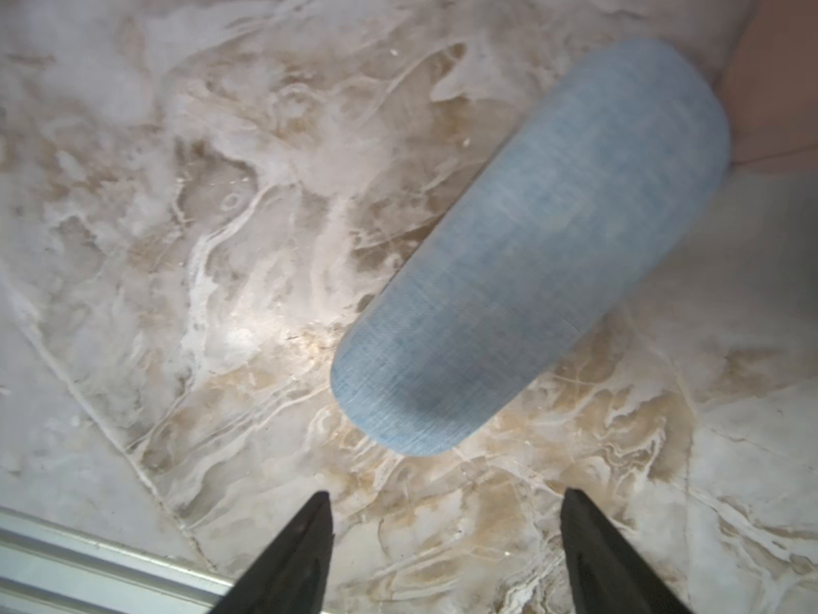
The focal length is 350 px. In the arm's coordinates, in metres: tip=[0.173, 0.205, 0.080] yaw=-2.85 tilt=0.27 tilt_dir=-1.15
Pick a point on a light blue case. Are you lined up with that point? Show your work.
Light blue case: pixel (597, 187)
Going straight down, the gripper lands at: (455, 433)
Gap right in the image ≈ 0.043 m
Gap up in the image ≈ 0.082 m
Image right, in the arm's axes = (cos(yaw), sin(yaw)) = (cos(-2.85), sin(-2.85)) = (-0.958, -0.287)
Image up, in the arm's axes = (-sin(yaw), cos(yaw)) = (0.287, -0.958)
Move = gap right * image right + gap up * image up = 0.043 * (-0.958, -0.287) + 0.082 * (0.287, -0.958) = (-0.018, -0.091) m
Goal = tip + move = (0.173, 0.205) + (-0.018, -0.091) = (0.155, 0.114) m
Distance to move = sqrt((-0.018)^2 + (-0.091)^2) = 0.093 m
Lined up (within 0.02 m)? 0.093 >= 0.02, so no
